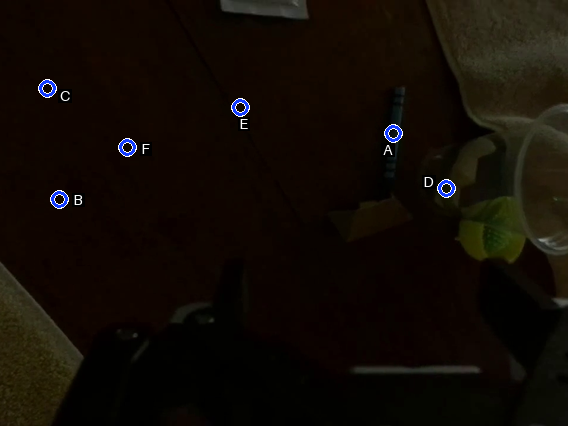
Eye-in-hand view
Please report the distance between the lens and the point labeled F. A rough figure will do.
26 centimetres
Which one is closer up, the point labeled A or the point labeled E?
the point labeled E
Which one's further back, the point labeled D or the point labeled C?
the point labeled D
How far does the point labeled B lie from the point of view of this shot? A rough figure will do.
25 centimetres
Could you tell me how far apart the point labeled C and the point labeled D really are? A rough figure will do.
29 centimetres
